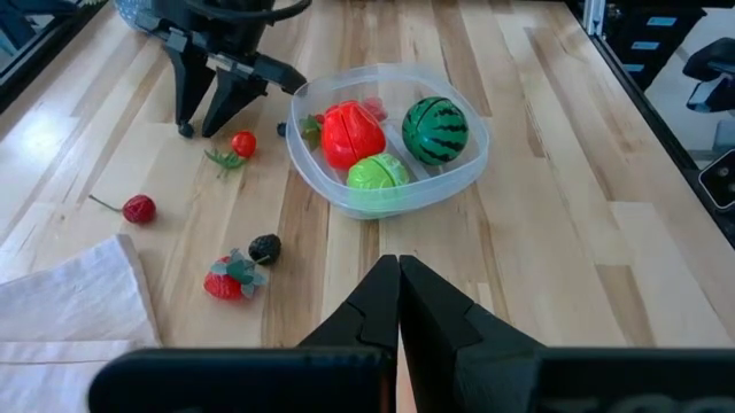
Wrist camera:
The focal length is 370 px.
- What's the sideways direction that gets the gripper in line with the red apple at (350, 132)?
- left
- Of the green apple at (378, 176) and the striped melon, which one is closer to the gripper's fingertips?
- the green apple
